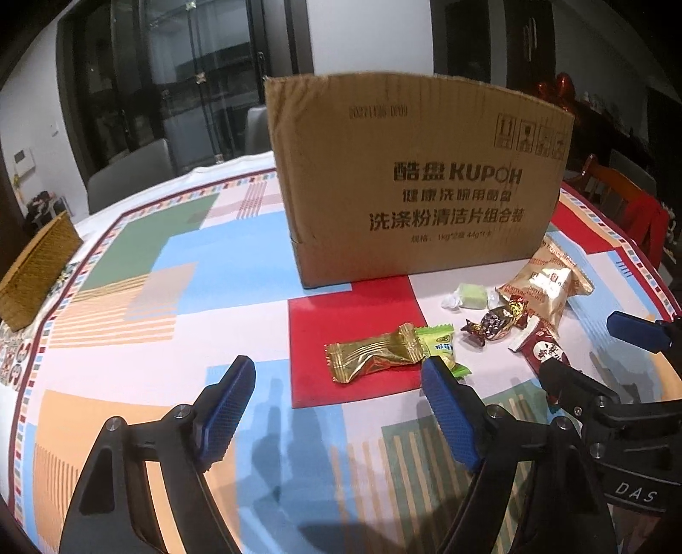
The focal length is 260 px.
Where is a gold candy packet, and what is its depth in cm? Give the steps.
Pixel: (349, 360)
Edge pixels: (329, 366), (419, 341)
Size in pixels = √((419 - 329)² + (366 - 341)²) = 93 px
Physical size ≈ 5.8 cm
Distance = focal length × physical size / size in pixels = 260 × 5.8 / 93 = 16.2 cm
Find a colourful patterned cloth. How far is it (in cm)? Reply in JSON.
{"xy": [190, 281], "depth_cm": 22.8}
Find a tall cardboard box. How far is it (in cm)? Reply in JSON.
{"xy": [401, 174], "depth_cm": 14.3}
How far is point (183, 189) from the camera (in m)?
0.45
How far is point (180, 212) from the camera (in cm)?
35.7
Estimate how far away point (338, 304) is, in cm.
19.4
